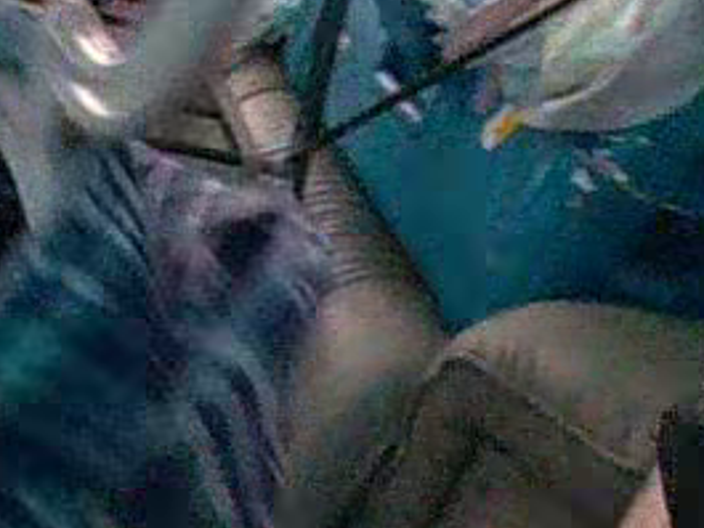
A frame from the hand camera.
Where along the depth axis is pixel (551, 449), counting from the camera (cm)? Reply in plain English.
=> About 69.0 centimeters.
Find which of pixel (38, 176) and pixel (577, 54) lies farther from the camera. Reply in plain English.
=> Pixel (577, 54) is the farther one.
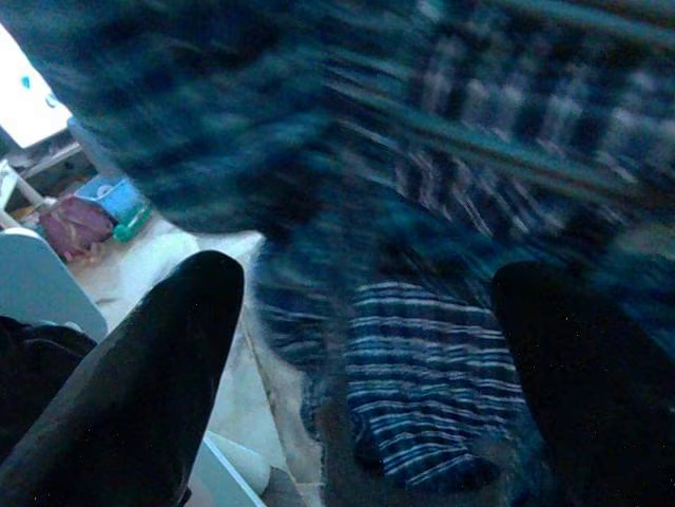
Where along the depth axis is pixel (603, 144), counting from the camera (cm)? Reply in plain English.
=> About 9.3 centimeters.
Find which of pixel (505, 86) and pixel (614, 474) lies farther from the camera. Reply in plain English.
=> Pixel (505, 86) is the farther one.
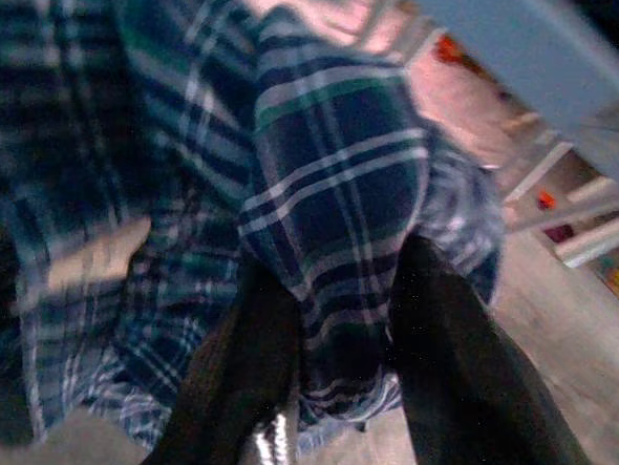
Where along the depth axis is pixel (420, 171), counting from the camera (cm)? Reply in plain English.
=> About 7.2 centimeters.
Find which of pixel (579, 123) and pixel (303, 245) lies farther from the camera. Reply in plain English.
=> Pixel (579, 123) is the farther one.
